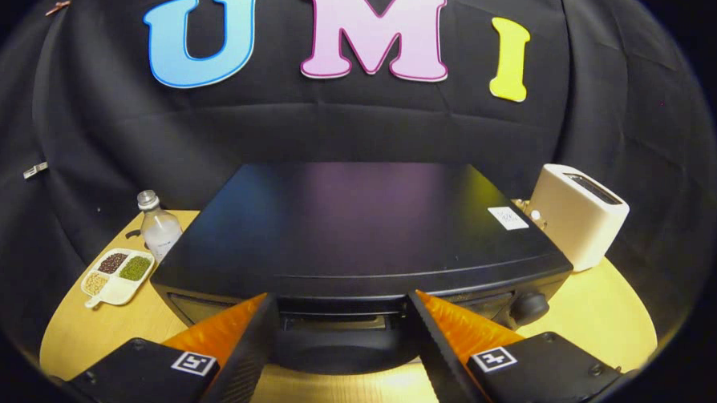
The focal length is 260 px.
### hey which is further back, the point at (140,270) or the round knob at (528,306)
point at (140,270)

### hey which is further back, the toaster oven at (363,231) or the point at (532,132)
point at (532,132)

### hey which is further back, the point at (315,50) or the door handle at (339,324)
point at (315,50)

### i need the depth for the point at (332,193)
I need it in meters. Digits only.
0.240

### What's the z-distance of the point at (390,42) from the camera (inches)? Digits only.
19.4

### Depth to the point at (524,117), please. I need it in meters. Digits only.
0.634

